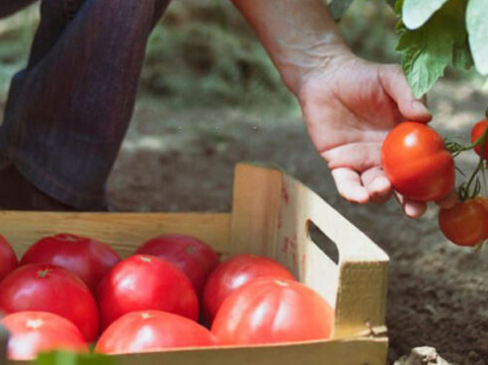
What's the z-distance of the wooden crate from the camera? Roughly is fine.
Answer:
~1.5 m
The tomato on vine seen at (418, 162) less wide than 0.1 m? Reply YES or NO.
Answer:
YES
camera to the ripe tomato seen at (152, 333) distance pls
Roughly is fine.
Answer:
~1.1 m
